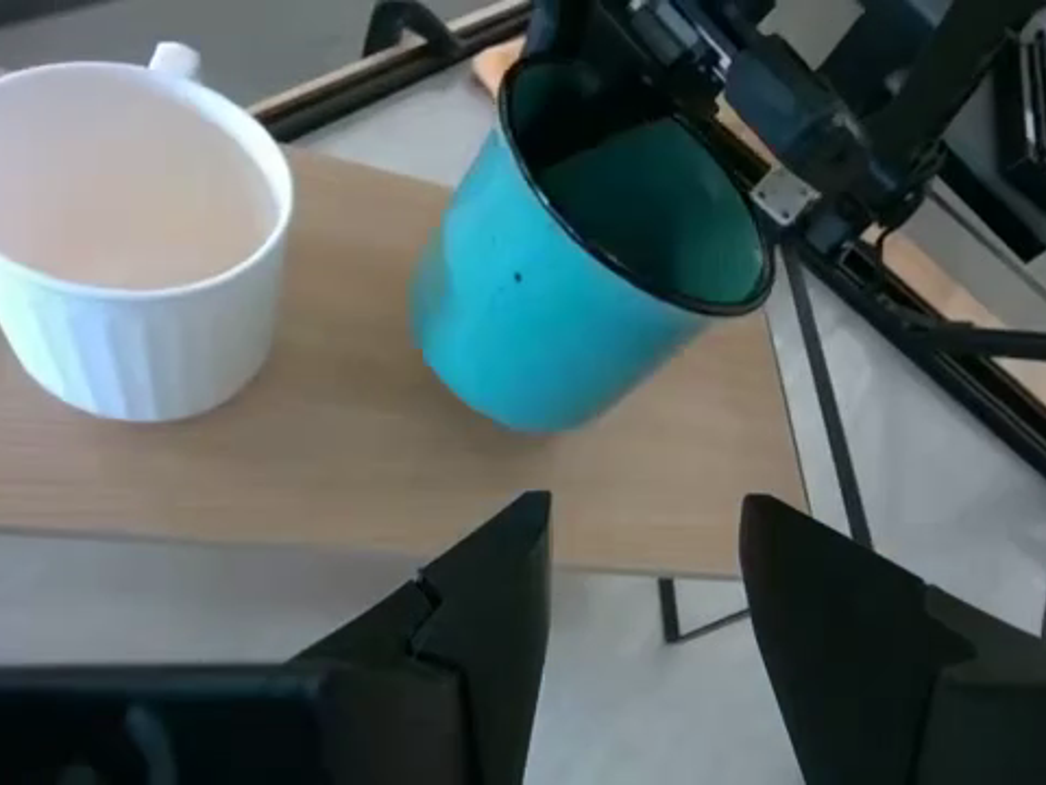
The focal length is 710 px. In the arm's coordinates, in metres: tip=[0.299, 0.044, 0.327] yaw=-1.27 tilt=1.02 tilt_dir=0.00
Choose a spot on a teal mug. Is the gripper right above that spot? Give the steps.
Teal mug: at (580, 284)
Where the gripper would land: (393, 718)
Error right in the picture ~ 0.010 m
Error up in the picture ~ 0.095 m
Picture right, in the arm's axes = (cos(yaw), sin(yaw)) = (cos(-1.27), sin(-1.27)) = (0.296, -0.955)
Picture up, in the arm's axes = (-sin(yaw), cos(yaw)) = (0.955, 0.296)
Move = error right * picture right + error up * picture up = 0.010 * (0.296, -0.955) + 0.095 * (0.955, 0.296) = (0.094, 0.019) m
New position = tip + move = (0.299, 0.044) + (0.094, 0.019) = (0.393, 0.063) m
Length of the move = sqrt(0.094**2 + 0.019**2) = 0.096 m
Lined up (within 0.02 m)? 0.096 >= 0.02, so no
